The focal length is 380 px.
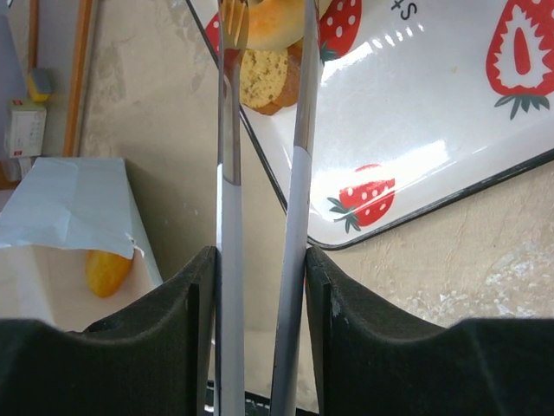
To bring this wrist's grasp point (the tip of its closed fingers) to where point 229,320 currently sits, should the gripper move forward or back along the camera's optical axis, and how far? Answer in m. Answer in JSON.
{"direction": "back", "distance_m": 0.024}

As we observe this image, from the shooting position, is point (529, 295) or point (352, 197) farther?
point (352, 197)

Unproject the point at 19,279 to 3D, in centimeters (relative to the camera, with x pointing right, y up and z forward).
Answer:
(-24.4, -6.8, 34.2)

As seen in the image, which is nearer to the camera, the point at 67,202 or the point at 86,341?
the point at 86,341

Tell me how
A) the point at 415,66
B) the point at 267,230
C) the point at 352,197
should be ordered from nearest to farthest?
the point at 415,66
the point at 352,197
the point at 267,230

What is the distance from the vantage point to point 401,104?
0.876 feet

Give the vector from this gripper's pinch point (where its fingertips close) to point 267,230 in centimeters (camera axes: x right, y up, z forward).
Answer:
(-0.4, -0.5, 23.1)

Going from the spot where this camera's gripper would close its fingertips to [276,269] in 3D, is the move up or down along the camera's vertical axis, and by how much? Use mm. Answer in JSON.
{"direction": "down", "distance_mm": 45}

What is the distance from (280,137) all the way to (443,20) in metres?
0.154

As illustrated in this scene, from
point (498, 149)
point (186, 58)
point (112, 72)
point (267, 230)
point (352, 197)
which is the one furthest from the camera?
point (112, 72)

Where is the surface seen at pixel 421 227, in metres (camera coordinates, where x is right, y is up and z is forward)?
(0.106, -0.014, 0.278)

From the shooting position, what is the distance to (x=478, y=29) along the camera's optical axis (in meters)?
0.228

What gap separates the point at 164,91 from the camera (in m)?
0.445

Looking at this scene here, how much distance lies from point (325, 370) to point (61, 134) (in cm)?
71.3

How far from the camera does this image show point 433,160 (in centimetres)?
26.0

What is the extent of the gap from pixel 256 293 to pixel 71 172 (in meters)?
0.271

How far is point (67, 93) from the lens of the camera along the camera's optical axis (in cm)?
60.4

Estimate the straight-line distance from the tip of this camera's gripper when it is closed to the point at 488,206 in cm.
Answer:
17.4

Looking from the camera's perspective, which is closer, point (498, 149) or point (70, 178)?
point (498, 149)

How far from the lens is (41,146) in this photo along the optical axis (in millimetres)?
714

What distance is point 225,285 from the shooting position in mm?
128

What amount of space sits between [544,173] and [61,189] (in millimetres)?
438

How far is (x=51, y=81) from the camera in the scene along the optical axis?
0.633m

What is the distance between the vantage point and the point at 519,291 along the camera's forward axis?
9.61 inches

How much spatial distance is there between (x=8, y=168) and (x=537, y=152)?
80.8cm

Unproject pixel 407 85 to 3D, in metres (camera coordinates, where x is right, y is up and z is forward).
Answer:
(0.090, 0.085, 0.262)

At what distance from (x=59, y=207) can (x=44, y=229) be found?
4.8cm
